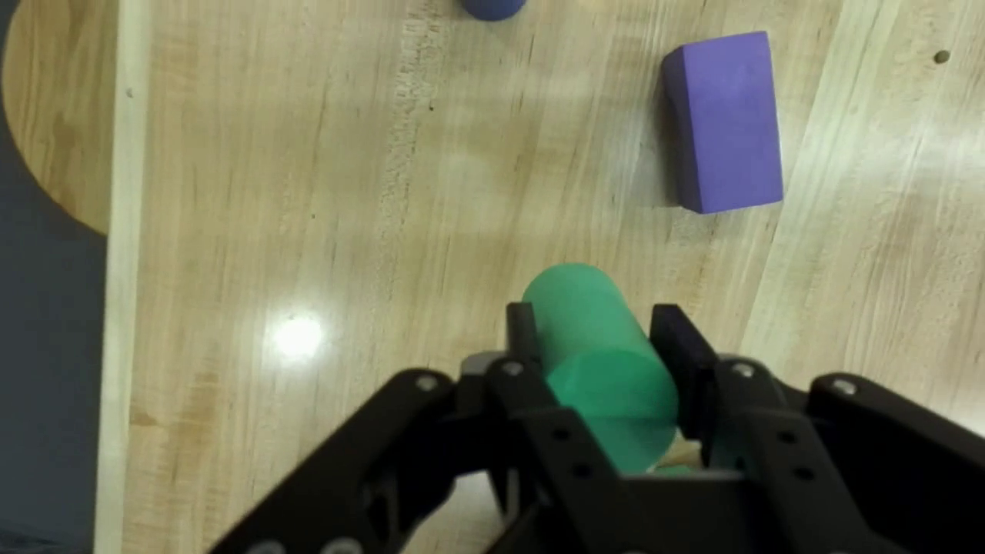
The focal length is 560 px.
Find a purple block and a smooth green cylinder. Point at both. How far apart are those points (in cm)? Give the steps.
Purple block: at (719, 68), depth ≈ 25.1 cm
Smooth green cylinder: at (610, 379), depth ≈ 13.8 cm
Offset across the image ≈ 13.8 cm
Depth offset = 25.1 - 13.8 = 11.3 cm
Straight-line distance = sqrt(offset across the image^2 + depth offset^2) = sqrt(13.8^2 + 11.3^2) = 17.8 cm
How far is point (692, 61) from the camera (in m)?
0.251
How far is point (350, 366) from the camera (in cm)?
33.4
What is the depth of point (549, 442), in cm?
9.2
